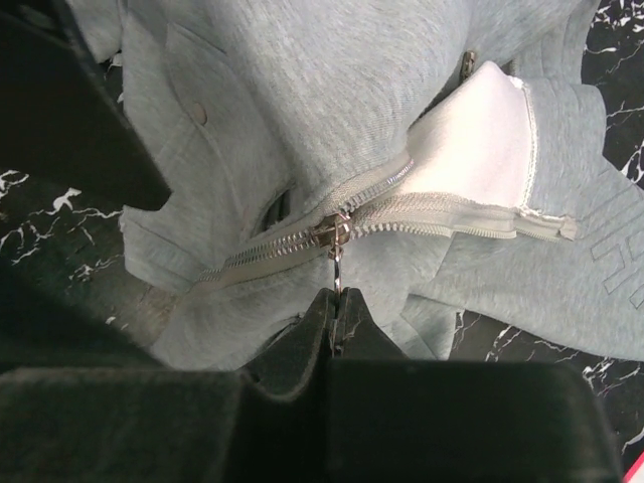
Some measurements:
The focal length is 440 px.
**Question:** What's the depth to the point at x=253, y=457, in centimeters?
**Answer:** 4.3 cm.

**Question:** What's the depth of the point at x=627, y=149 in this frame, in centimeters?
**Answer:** 43.4 cm.

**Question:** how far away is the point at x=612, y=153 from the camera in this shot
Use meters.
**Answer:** 0.430 m.

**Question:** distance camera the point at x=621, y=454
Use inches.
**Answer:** 17.0 in.

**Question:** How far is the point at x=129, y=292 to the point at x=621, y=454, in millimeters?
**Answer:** 513 mm.

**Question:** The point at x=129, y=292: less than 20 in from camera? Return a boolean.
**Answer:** True

